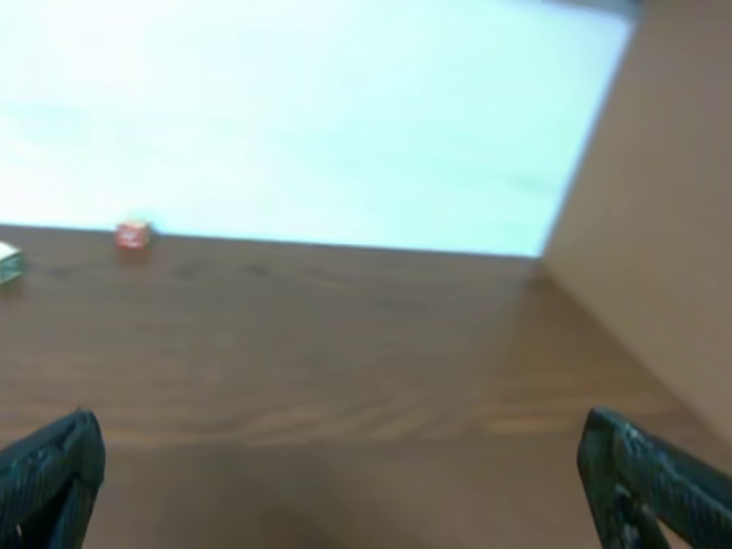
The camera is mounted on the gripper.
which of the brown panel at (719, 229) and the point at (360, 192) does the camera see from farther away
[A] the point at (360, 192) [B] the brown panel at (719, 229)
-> [A]
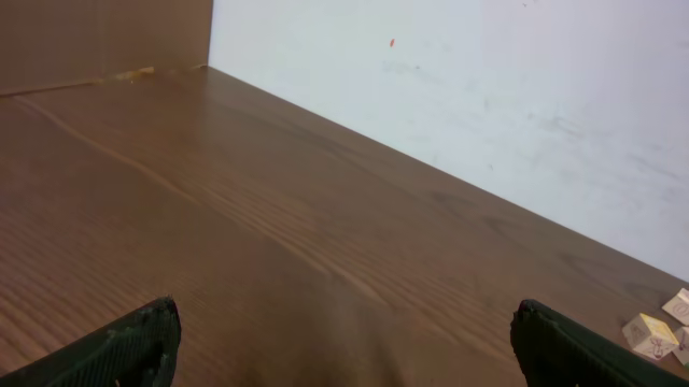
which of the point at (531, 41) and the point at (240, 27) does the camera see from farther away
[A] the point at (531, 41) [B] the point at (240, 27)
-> [B]
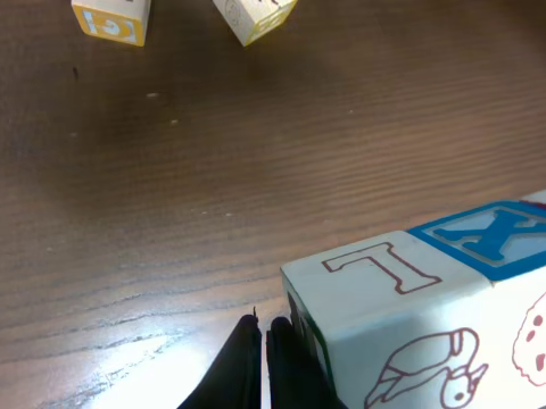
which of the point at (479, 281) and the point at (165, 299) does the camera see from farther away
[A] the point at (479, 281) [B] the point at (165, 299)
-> [B]
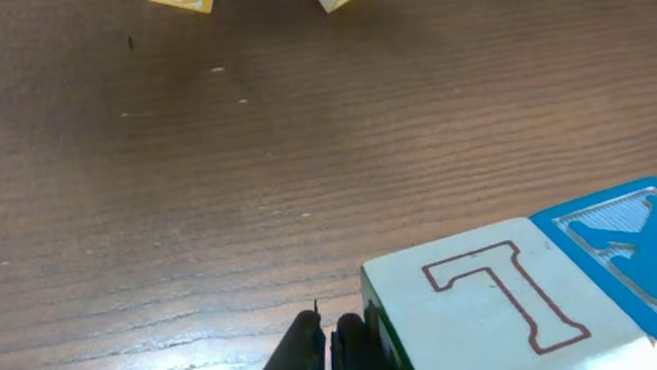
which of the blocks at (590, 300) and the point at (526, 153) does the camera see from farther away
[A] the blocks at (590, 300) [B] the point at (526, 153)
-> [B]
